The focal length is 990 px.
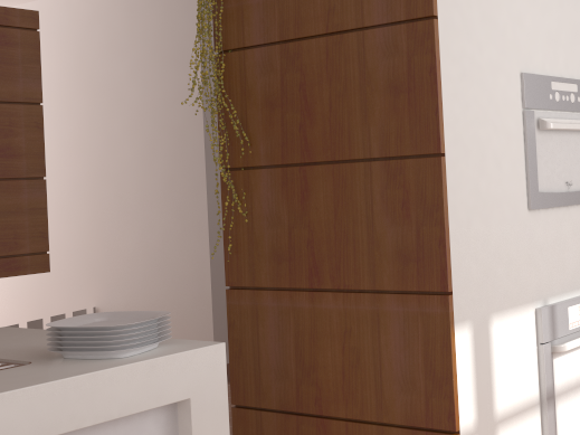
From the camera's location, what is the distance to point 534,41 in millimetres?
3283

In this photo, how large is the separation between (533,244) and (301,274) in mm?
775

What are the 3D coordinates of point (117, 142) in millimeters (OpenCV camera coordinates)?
(-1089, -481, 6446)

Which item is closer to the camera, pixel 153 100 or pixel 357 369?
pixel 357 369

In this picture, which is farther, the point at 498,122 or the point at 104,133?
the point at 104,133

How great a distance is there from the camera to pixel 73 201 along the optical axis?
267 inches

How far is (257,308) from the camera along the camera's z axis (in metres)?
3.34

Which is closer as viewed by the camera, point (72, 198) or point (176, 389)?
point (176, 389)

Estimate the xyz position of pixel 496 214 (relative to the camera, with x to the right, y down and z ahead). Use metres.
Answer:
(0.64, -0.01, 3.06)

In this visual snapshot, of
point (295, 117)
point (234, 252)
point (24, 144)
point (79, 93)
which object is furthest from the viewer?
point (79, 93)

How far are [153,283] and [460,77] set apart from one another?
12.2 feet

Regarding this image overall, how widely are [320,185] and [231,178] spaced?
39 centimetres

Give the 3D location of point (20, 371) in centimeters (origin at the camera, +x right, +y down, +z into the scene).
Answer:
(-52, 30, 201)

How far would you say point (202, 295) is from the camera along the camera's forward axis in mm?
6008

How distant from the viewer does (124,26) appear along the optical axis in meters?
6.35

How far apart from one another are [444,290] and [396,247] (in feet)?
0.67

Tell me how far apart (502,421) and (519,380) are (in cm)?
16

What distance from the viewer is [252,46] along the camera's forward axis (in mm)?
3308

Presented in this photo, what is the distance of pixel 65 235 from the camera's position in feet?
22.5

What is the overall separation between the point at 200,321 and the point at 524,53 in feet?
10.8

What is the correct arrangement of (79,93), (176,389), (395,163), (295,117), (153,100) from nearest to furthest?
(176,389), (395,163), (295,117), (153,100), (79,93)

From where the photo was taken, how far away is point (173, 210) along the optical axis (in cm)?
614

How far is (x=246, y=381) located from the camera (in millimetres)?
3391
